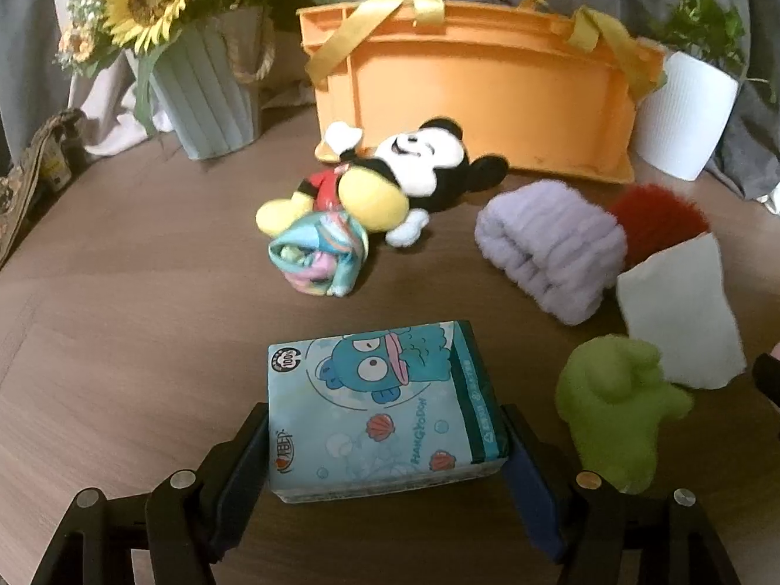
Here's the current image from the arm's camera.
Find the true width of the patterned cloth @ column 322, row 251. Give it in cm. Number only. 4.6
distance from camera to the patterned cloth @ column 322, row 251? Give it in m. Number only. 0.172
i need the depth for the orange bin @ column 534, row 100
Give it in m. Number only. 0.224
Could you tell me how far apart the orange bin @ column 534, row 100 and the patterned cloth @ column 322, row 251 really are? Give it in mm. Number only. 204
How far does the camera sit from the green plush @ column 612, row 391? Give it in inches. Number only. 3.9
